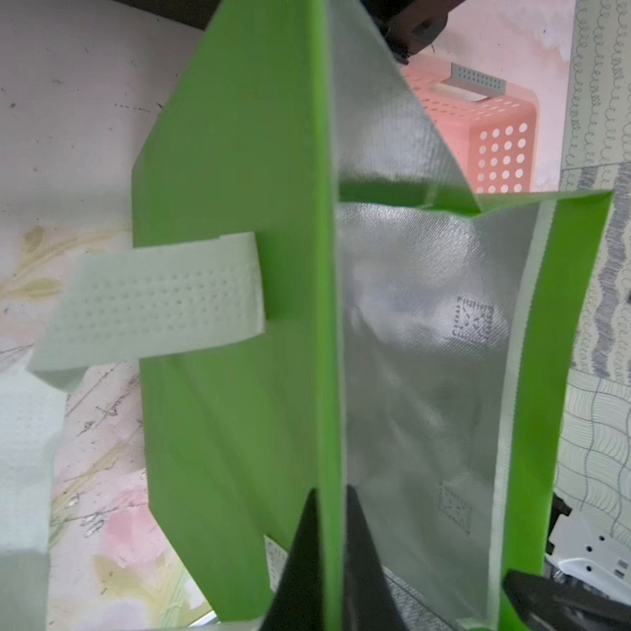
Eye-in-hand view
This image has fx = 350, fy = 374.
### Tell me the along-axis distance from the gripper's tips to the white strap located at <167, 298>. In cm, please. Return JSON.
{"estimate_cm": 1.1}

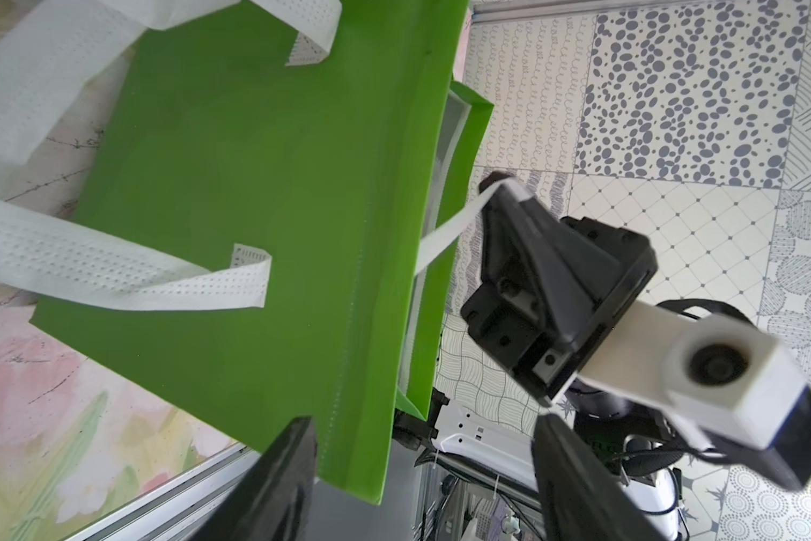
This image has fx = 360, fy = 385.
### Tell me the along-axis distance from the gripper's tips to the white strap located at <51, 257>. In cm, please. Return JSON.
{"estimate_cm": 4.5}

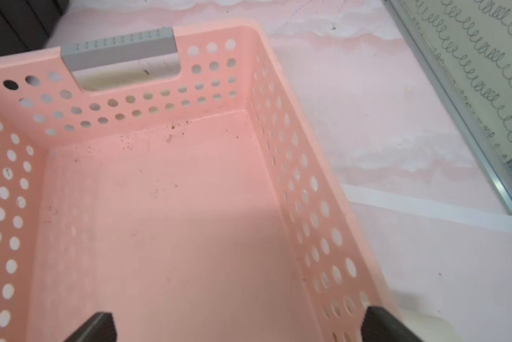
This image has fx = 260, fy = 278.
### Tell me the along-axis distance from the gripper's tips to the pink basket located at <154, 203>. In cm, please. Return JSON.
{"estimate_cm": 12.3}

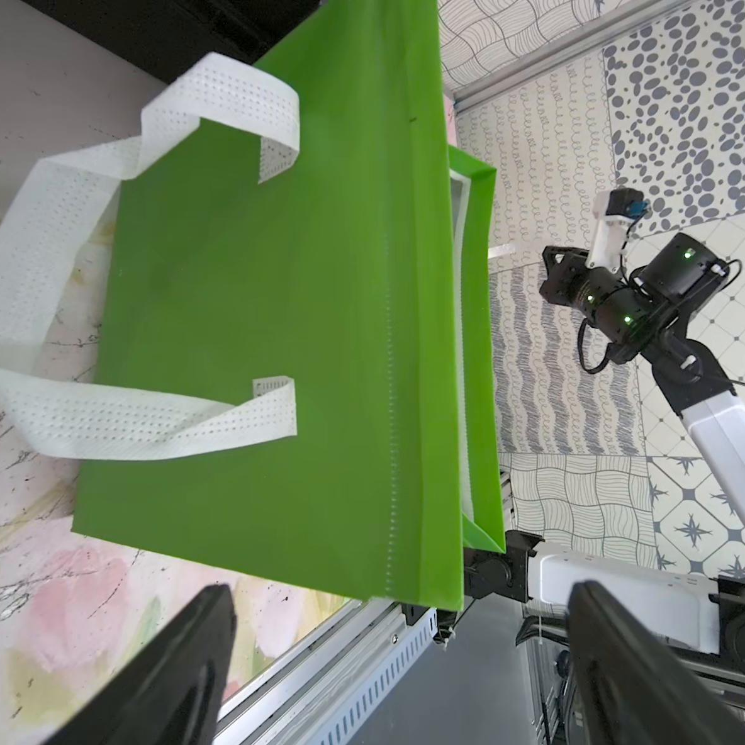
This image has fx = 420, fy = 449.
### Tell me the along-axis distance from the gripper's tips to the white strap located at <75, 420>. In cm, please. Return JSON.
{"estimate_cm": 6.0}

